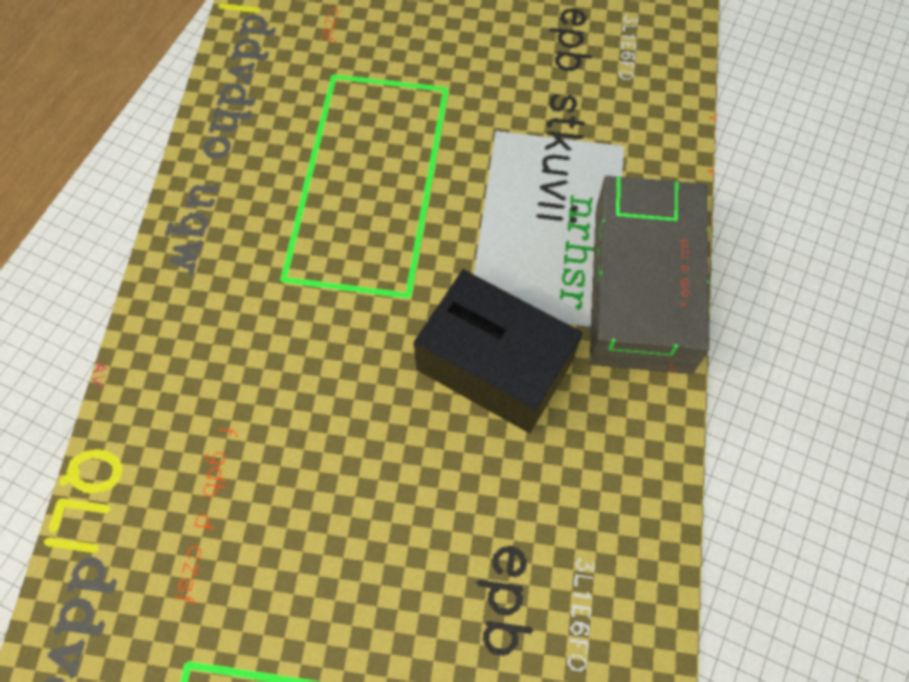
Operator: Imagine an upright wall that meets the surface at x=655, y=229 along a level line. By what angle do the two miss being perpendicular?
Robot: Approximately 0°.
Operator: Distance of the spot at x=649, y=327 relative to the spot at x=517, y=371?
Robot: Approximately 7.2 centimetres.
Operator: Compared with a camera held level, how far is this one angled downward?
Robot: Approximately 67°.
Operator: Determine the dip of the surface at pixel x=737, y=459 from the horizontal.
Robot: Approximately 0°.
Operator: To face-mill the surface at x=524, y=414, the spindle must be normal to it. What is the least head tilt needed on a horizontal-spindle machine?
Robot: Approximately 0°.
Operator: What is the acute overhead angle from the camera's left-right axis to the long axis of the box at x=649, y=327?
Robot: Approximately 84°.
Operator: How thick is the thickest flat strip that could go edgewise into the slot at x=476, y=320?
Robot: Approximately 0.7 centimetres.
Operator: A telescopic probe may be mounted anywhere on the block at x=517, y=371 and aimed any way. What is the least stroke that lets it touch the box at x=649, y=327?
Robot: Approximately 0.8 centimetres.
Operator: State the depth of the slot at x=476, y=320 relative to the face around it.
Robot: Approximately 1.1 centimetres.
